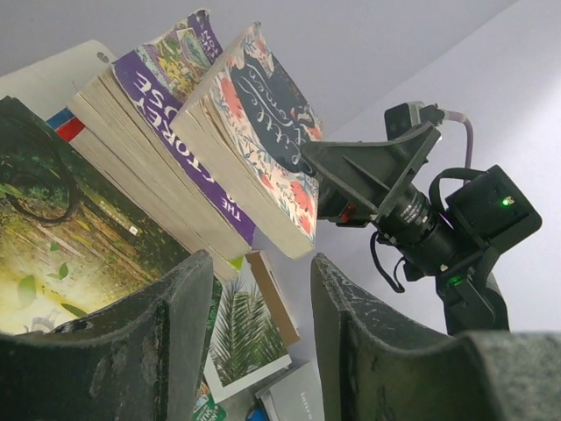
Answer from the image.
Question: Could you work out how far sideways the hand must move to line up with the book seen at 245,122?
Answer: Left by 16 millimetres

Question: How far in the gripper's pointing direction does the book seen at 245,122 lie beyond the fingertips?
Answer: 124 millimetres

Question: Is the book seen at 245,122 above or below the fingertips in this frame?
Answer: Above

